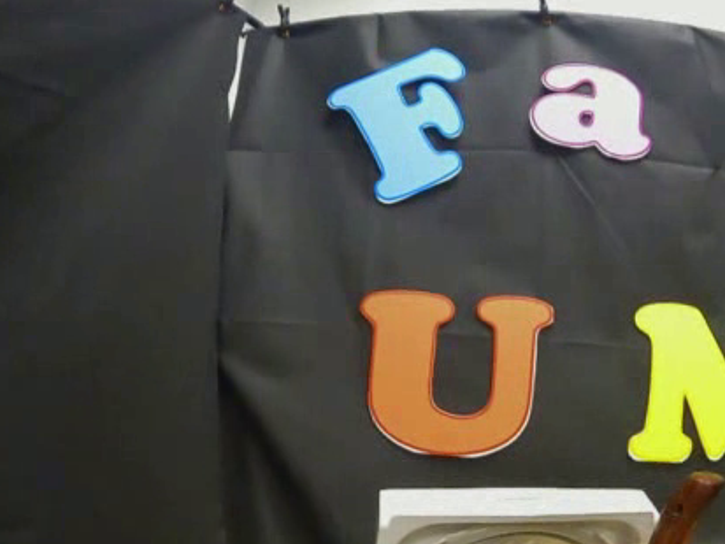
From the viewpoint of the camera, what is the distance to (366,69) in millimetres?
1087

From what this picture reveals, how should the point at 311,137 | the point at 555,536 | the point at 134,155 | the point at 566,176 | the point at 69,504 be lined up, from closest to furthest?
the point at 555,536, the point at 69,504, the point at 134,155, the point at 566,176, the point at 311,137

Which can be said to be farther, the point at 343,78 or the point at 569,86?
the point at 343,78

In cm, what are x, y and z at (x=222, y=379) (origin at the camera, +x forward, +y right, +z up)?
(96.8, -25.5, -21.4)

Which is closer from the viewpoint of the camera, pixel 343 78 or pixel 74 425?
pixel 74 425

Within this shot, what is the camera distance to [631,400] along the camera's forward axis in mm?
825

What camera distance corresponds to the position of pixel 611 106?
95.4 centimetres

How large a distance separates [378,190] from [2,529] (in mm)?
867

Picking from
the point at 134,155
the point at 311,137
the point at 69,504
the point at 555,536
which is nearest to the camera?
the point at 555,536

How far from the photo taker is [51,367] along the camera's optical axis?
2.205ft

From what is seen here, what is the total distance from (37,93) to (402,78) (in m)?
0.665

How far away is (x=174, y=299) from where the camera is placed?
0.887 m

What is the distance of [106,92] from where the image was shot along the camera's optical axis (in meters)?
0.803

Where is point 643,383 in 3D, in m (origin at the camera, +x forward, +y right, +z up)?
(0.829, 0.467, -0.189)

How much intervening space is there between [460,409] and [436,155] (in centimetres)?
52.1

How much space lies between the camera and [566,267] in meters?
0.912

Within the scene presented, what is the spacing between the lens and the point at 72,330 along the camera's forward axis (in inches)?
28.08

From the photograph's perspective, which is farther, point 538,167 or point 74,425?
point 538,167

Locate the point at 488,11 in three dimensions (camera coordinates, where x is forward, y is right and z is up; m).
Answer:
(1.062, 0.256, 0.651)

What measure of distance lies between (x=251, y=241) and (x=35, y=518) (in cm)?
65.2

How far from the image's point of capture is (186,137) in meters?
0.952

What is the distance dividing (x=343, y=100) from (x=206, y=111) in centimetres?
26.4

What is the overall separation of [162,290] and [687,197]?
36.08 inches
